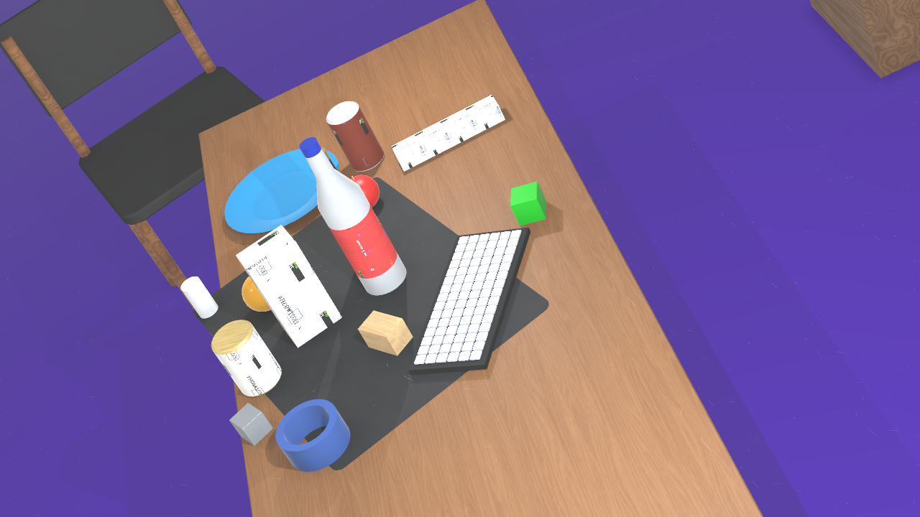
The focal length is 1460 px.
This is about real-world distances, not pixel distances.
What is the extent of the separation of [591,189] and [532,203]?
45.81 inches

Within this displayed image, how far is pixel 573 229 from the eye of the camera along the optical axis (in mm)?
2354

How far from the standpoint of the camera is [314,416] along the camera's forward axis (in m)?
2.22

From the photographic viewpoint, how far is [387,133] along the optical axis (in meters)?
2.78

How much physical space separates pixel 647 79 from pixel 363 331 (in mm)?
1706

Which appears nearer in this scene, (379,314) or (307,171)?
(379,314)

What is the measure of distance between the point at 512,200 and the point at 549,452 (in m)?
0.53

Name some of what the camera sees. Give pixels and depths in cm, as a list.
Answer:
- box [289,286]: 234.1 cm
- keyboard [470,302]: 229.1 cm

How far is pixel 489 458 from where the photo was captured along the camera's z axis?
2.05 metres

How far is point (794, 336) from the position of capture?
2921 millimetres

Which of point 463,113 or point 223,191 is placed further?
point 223,191

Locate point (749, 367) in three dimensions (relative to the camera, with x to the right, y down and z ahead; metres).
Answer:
(0.577, 0.217, 2.907)

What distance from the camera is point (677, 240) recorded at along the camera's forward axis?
10.727 feet

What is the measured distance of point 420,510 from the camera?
2029 mm

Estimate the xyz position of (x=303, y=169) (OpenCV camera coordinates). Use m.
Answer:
(-0.299, -0.170, 2.793)

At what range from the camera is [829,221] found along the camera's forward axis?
3.12 metres

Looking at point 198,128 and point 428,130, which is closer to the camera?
point 428,130

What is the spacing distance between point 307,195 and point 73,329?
147.2 centimetres
